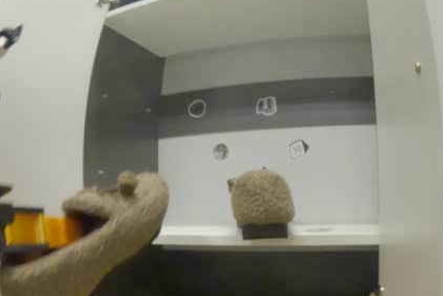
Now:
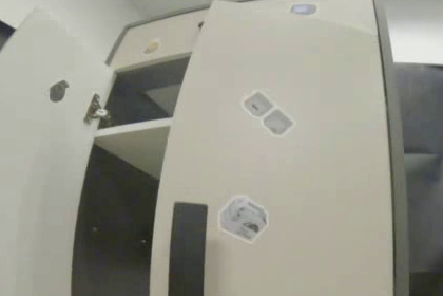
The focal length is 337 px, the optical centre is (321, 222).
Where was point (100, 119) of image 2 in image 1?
[110, 3]
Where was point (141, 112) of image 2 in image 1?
[145, 1]
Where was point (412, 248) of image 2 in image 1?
hidden
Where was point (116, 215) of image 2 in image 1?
[125, 88]
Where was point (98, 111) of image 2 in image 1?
out of view
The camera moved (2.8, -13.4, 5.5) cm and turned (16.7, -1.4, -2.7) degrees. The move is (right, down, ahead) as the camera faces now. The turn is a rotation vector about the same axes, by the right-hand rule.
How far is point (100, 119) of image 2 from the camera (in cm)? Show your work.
Same point in image 1: (110, 3)
Lens distortion: too large to triangulate
Estimated depth: about 48.1 cm
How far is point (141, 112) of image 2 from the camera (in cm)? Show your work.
Same point in image 1: (145, 1)
Lens distortion: too large to triangulate
Estimated depth: about 60.3 cm
